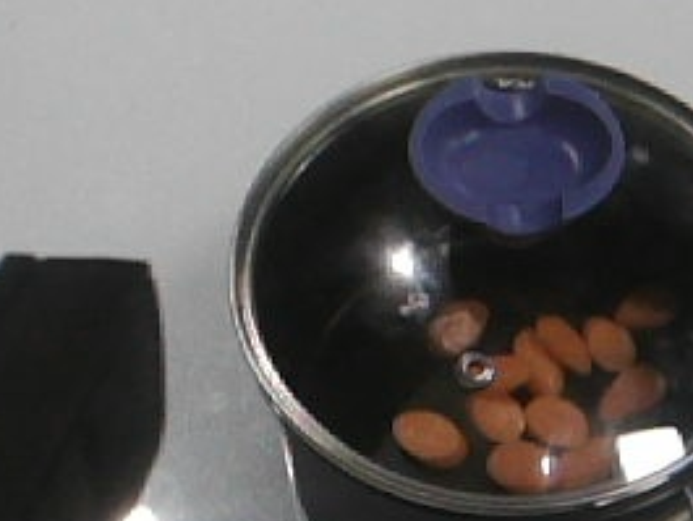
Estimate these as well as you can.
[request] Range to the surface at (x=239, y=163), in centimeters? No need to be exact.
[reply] Around 54 centimeters
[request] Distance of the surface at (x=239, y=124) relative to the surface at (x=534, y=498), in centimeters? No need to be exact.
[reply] Around 26 centimeters
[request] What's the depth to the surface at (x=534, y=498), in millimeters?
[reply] Around 343 millimeters
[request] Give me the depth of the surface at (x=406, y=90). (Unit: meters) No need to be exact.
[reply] Around 0.44 meters
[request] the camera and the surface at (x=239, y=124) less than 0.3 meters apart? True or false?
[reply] False
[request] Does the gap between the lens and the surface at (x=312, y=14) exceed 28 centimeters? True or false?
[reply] True
